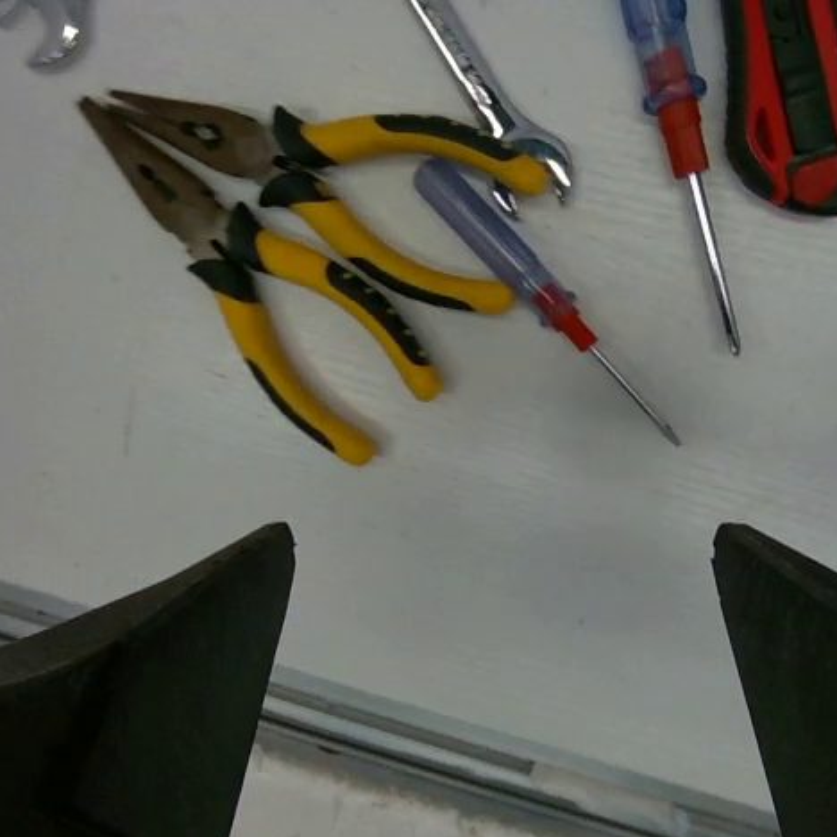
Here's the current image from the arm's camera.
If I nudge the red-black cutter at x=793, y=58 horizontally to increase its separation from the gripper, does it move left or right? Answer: right
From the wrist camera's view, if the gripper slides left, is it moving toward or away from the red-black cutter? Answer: away from
